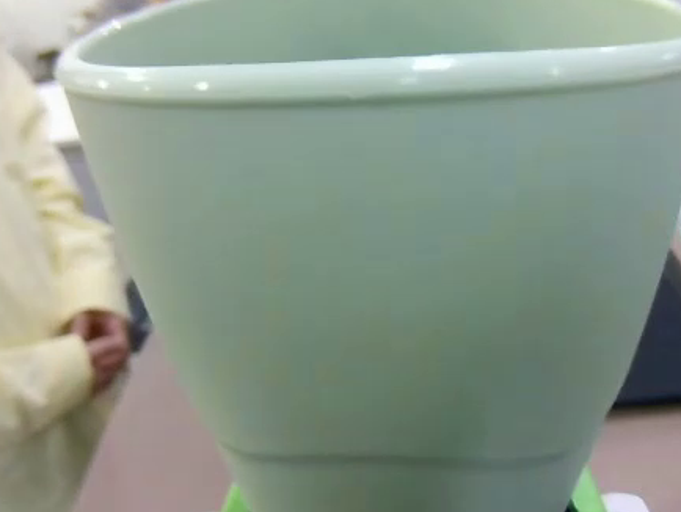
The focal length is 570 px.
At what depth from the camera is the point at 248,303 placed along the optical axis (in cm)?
6.5

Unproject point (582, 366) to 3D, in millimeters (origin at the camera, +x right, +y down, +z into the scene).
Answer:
(33, 15, 71)

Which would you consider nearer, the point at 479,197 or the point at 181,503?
the point at 479,197

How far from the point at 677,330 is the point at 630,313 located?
49.2 cm

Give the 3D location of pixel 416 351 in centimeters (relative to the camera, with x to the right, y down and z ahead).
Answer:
(0.9, 1.1, 6.5)

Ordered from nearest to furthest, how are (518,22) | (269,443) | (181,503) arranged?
(269,443) → (518,22) → (181,503)

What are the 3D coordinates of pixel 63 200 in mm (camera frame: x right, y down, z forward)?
(-352, -72, 665)

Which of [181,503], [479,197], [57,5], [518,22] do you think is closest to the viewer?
[479,197]

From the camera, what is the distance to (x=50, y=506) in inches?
22.62

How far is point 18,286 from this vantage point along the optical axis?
1.764 ft

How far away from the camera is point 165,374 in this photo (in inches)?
19.16

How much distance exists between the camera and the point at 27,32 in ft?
12.671

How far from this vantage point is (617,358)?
0.075 m

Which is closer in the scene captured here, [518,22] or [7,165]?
[518,22]

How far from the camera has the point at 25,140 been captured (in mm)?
632

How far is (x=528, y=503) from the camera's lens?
8.5 cm

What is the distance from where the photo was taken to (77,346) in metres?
0.547

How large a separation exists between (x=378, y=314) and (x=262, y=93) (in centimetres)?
2.7

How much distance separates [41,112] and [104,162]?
2.407ft

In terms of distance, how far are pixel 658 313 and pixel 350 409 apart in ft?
1.731

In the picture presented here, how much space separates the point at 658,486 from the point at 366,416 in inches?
14.93

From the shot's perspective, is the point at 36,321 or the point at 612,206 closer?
the point at 612,206
